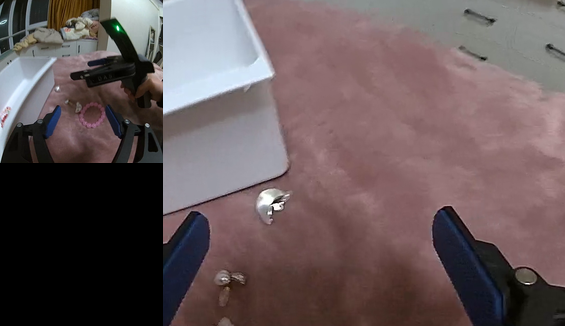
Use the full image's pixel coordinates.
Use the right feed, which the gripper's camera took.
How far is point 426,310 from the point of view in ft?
0.517

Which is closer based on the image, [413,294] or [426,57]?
[413,294]

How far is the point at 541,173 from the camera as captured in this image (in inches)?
8.02

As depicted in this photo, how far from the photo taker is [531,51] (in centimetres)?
101.8

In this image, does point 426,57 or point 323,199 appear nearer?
point 323,199

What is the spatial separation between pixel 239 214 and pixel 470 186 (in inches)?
6.27

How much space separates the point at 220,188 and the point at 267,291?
0.081 metres

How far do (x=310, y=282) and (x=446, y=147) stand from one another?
0.131m

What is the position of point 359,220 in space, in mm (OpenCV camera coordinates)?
(-2, 37, 196)

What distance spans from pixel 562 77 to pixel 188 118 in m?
1.221

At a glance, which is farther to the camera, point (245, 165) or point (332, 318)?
point (245, 165)

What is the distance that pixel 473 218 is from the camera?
18.9 cm

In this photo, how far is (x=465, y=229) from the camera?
0.101 m

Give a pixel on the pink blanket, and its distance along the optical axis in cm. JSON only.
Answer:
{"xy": [449, 154], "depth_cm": 22.0}

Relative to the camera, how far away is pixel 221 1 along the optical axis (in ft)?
0.791

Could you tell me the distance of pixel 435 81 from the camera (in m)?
0.265

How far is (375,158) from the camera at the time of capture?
0.222 meters

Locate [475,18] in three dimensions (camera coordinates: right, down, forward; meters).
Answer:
(0.466, -0.559, 1.102)
